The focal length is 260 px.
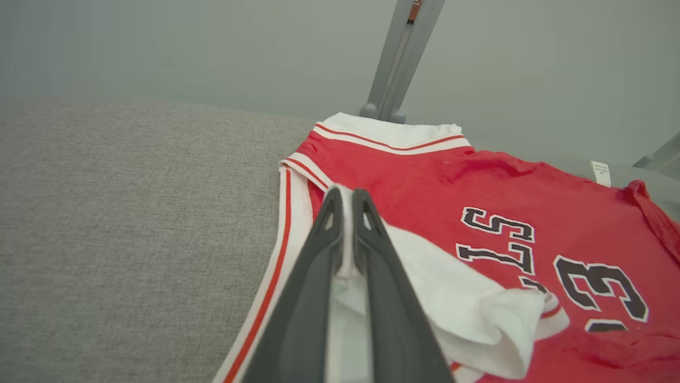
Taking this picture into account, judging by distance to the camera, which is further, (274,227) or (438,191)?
(438,191)

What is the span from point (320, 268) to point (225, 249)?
10.7cm

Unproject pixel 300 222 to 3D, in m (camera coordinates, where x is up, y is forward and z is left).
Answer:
(-0.027, 0.169, 0.025)

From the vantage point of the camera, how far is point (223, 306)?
131 mm

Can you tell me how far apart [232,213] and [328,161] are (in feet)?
0.274

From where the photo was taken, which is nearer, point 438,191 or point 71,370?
point 71,370

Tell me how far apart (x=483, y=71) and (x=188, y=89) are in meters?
0.621

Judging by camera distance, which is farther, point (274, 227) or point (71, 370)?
point (274, 227)

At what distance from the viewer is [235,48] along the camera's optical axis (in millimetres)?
489

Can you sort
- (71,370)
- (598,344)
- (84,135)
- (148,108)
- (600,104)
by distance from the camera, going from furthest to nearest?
(600,104) > (148,108) > (84,135) > (598,344) > (71,370)

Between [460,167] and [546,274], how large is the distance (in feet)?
0.354

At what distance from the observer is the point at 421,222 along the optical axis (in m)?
0.194

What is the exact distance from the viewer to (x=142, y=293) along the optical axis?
5.02 inches

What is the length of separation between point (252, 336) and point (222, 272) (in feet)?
0.126

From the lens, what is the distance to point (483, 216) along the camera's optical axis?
21.1cm

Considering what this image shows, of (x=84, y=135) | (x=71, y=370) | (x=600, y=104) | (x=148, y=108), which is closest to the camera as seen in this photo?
(x=71, y=370)

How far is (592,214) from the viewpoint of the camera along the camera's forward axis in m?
0.249

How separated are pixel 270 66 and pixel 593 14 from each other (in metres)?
0.633

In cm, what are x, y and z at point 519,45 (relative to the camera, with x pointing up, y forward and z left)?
(27.0, 50.5, -35.7)

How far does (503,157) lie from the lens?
0.258 m

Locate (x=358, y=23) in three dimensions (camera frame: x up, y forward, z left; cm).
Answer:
(29.2, 47.6, -3.4)

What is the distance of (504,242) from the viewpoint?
196mm

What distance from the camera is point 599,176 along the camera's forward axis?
1.096 ft
